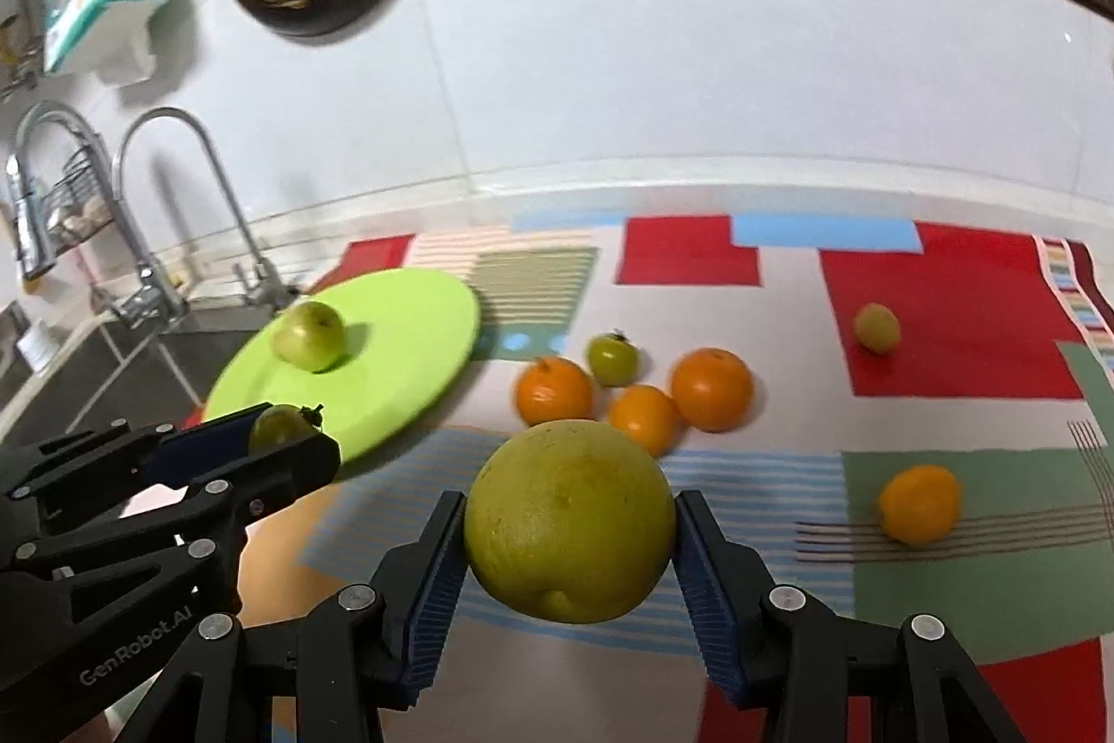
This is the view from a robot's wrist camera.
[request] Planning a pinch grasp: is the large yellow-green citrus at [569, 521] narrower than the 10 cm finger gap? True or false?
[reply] True.
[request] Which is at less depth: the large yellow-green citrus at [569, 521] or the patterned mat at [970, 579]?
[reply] The large yellow-green citrus.
